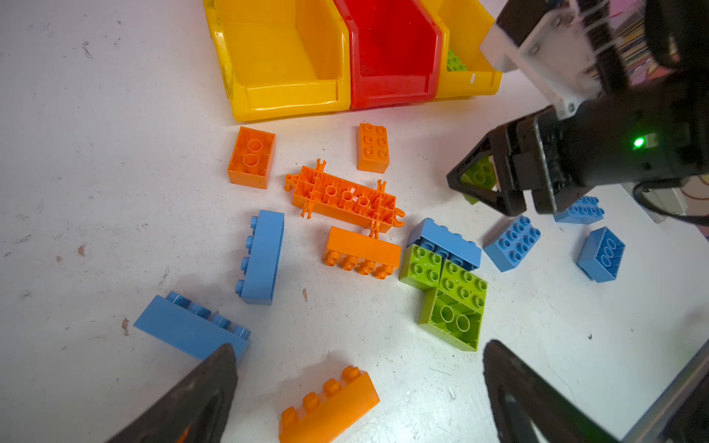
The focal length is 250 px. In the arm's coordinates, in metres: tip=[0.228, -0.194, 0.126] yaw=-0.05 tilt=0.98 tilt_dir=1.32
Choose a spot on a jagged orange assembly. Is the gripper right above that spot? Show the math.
Jagged orange assembly: at (341, 199)
Spot straight below the gripper: (311, 360)
Error right in the picture: about 0.015 m
Error up in the picture: about 0.124 m
Picture right, in the arm's axes = (cos(yaw), sin(yaw)) = (cos(-0.05), sin(-0.05)) = (0.999, -0.050)
Picture up, in the arm's axes = (-sin(yaw), cos(yaw)) = (0.050, 0.999)
Move = error right * picture right + error up * picture up = 0.015 * (0.999, -0.050) + 0.124 * (0.050, 0.999) = (0.021, 0.123) m
Goal = tip + move = (0.228, -0.194) + (0.021, 0.123) = (0.249, -0.071) m
Distance to move = sqrt(0.021^2 + 0.123^2) = 0.125 m
Lined up (within 0.02 m)? 0.125 >= 0.02, so no
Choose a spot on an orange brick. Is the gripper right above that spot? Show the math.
Orange brick: at (330, 402)
Spot straight below the gripper: (311, 360)
Error right in the picture: about 0.010 m
Error up in the picture: about -0.023 m
Picture right, in the arm's axes = (cos(yaw), sin(yaw)) = (cos(-0.05), sin(-0.05)) = (0.999, -0.050)
Picture up, in the arm's axes = (-sin(yaw), cos(yaw)) = (0.050, 0.999)
Move = error right * picture right + error up * picture up = 0.010 * (0.999, -0.050) + (-0.023) * (0.050, 0.999) = (0.009, -0.023) m
Goal = tip + move = (0.228, -0.194) + (0.009, -0.023) = (0.237, -0.217) m
Distance to move = sqrt(0.009^2 + (-0.023)^2) = 0.025 m
Lined up (within 0.02 m)? 0.025 >= 0.02, so no
